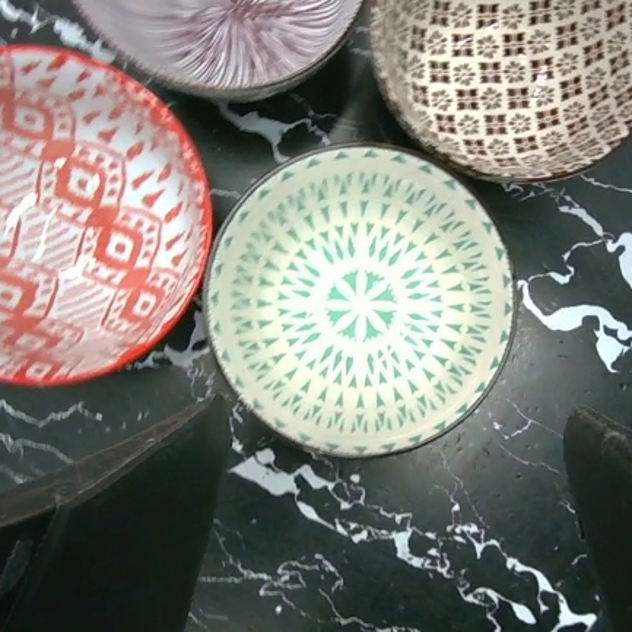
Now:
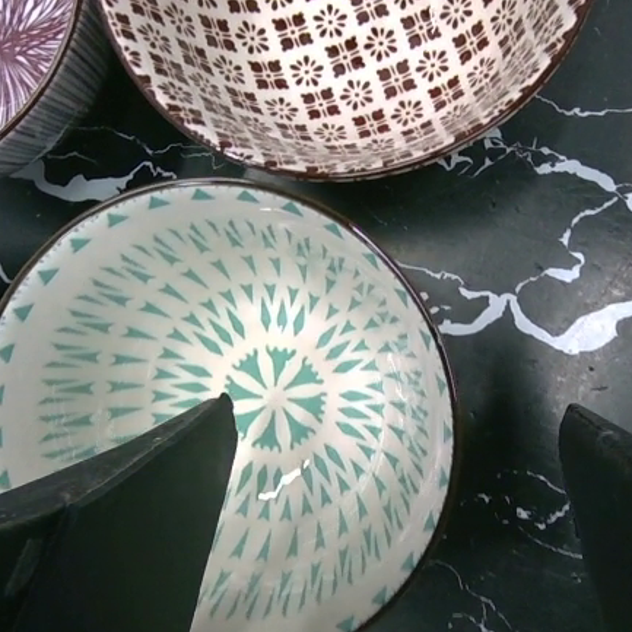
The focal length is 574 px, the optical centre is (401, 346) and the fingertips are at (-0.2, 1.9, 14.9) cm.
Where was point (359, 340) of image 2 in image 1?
[434, 280]
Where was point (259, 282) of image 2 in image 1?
[380, 224]
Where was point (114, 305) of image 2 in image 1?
[295, 209]
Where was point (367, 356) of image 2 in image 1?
[435, 292]
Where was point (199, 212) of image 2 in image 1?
[388, 168]
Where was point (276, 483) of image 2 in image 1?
[348, 363]
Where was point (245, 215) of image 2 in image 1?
[414, 179]
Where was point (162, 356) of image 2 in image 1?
[297, 254]
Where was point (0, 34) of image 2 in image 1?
out of view
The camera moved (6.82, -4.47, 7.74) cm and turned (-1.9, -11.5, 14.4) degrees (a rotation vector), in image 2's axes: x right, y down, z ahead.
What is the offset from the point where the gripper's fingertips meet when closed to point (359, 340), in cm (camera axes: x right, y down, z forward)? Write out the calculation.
Same point in image 1: (434, 280)
Lens distortion: small
Corrected for the turn = (434, 280) rotated by (1.9, 11.5, -14.4) degrees = (531, 237)
Disparity in x = 531 - 359 = 172 px
Pixels from centre = 531 - 401 = 130 px
Depth = (focal length · move right - pixels from centre · move ahead) / disparity = (574 · 6.82 - 130 · 7.74) / 172 = (3914.68 - 1006.2) / 172 = 2908.48 / 172 = 16.9 cm
Right of the camera = (x - centre x) · depth / focal length = (359 - 401) · 16.9 / 574 = -1.2 cm
Down from the camera = (y - centre y) · depth / focal length = (340 - 346) · 16.9 / 574 = -0.2 cm
Offset = (right, down, depth) - fingertips = (-1.2, -0.2, 16.9) - (-0.2, 1.9, 14.9) = (-1.0, -2.1, 2.0) cm
Between the fingers? no
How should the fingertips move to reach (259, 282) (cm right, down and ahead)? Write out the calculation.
Same point in image 1: (380, 224)
Lens distortion: small
Corrected for the turn = (380, 224) rotated by (1.9, 11.5, -14.4) degrees = (462, 198)
Disparity in x = 462 - 259 = 203 px
Pixels from centre = 462 - 401 = 61 px
Depth = (focal length · move right - pixels from centre · move ahead) / disparity = (574 · 6.82 - 61 · 7.74) / 203 = (3914.68 - 472.14) / 203 = 3442.54 / 203 = 17.0 cm
Right of the camera = (x - centre x) · depth / focal length = (259 - 401) · 17.0 / 574 = -4.2 cm
Down from the camera = (y - centre y) · depth / focal length = (282 - 346) · 17.0 / 574 = -1.9 cm
Offset = (right, down, depth) - fingertips = (-4.2, -1.9, 17.0) - (-0.2, 1.9, 14.9) = (-4.0, -3.8, 2.1) cm
Between the fingers? no
